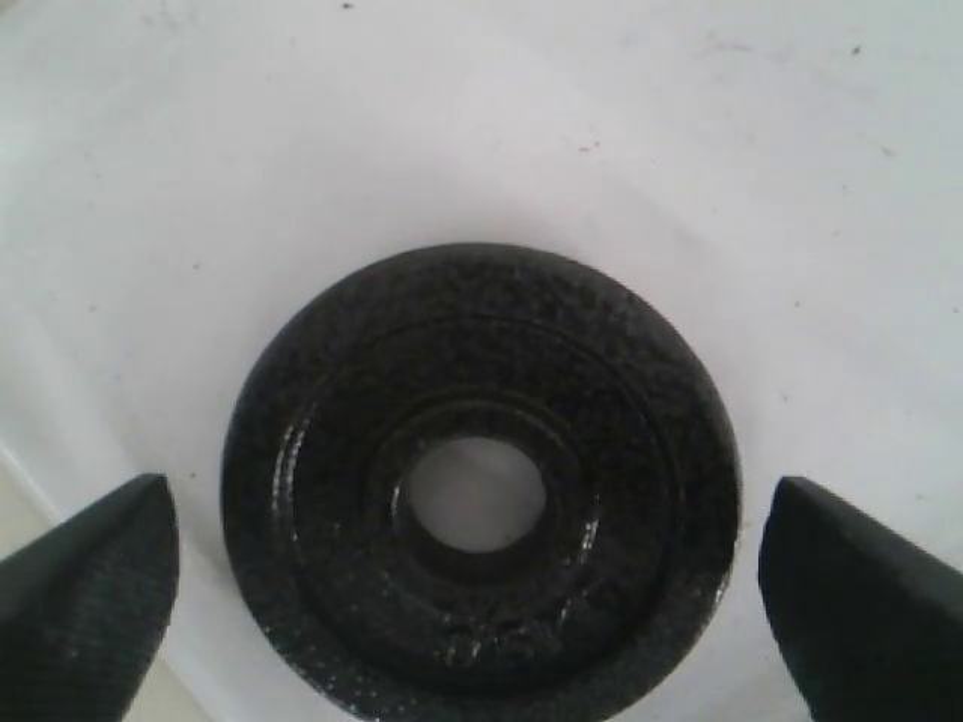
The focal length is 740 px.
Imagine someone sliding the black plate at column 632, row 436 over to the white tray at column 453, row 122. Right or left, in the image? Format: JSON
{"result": "left"}

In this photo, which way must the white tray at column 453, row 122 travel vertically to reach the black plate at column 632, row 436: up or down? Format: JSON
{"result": "down"}

